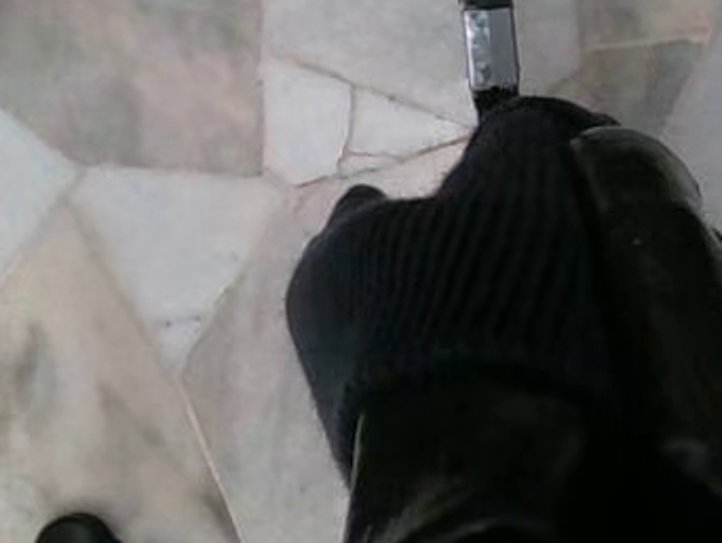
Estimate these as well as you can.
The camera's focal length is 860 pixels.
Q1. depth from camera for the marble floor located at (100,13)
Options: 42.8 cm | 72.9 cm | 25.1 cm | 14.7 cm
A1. 72.9 cm

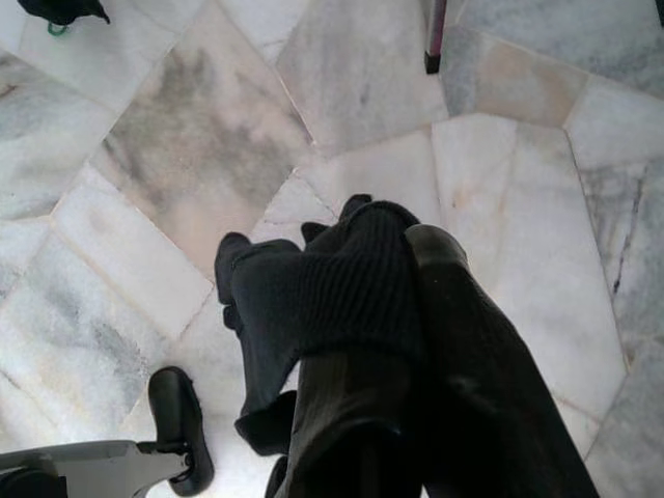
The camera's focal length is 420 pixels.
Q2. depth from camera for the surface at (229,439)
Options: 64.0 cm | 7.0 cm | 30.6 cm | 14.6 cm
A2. 64.0 cm

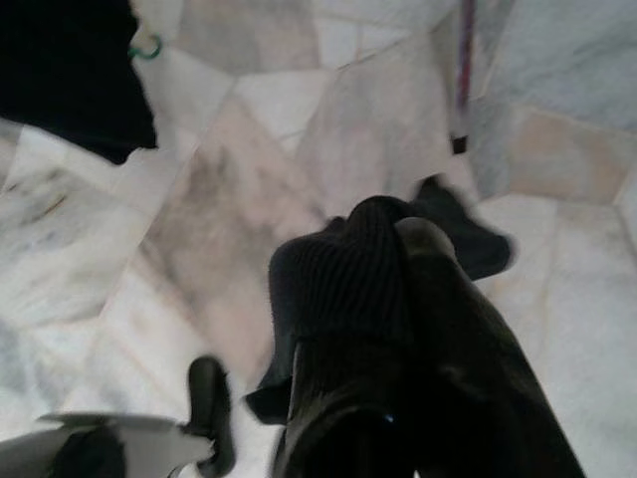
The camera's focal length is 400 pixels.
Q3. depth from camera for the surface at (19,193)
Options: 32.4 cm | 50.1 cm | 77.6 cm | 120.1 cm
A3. 77.6 cm

